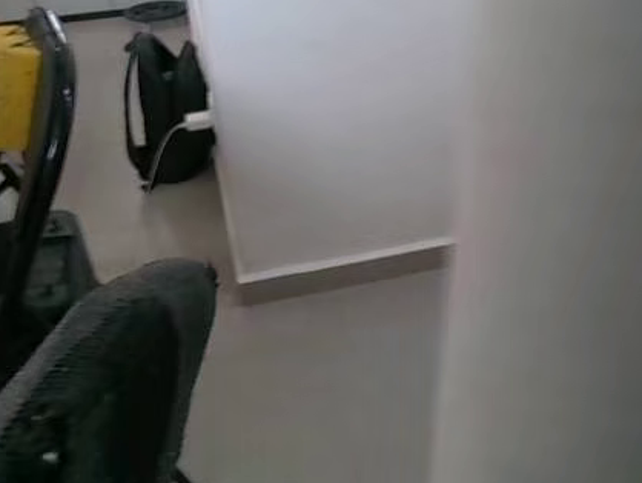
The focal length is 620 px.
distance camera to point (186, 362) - 8.6cm
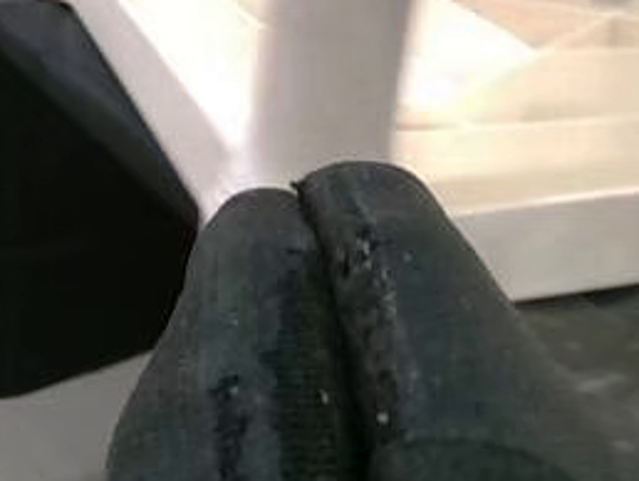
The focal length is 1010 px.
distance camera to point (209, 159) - 29.9cm
